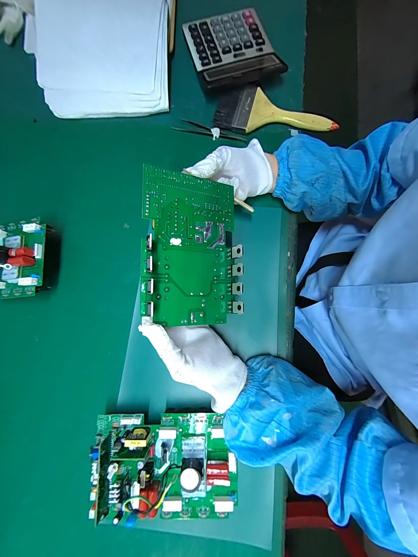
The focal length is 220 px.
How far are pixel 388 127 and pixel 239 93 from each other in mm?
245

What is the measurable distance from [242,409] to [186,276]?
165 mm

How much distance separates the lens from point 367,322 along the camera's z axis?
26.8 cm

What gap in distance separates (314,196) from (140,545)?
53.4cm

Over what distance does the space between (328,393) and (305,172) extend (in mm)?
308

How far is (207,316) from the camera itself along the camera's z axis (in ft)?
0.862

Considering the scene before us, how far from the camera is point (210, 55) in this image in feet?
1.320

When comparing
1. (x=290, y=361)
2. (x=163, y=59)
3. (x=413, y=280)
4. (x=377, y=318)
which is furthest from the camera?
(x=163, y=59)

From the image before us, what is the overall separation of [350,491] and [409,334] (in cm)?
18.0

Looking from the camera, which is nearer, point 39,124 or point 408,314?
point 408,314

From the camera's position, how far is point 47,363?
33.5 cm

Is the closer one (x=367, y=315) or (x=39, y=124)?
(x=367, y=315)

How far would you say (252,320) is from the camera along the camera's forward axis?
0.342 metres

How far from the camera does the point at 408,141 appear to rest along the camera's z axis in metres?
0.267

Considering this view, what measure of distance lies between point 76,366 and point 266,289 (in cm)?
31.2

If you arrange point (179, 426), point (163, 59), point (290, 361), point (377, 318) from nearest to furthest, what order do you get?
point (377, 318), point (179, 426), point (290, 361), point (163, 59)

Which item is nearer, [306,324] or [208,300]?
[208,300]

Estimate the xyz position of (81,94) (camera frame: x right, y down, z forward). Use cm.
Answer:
(-22.3, -32.3, 38.7)

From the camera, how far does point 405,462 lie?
21.9 centimetres

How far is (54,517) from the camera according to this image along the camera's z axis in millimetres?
301

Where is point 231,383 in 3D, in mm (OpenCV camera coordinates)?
(27, 123, 257)

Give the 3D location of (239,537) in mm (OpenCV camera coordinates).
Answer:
(40, 338, 287)

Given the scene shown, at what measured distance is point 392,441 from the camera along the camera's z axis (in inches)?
9.93
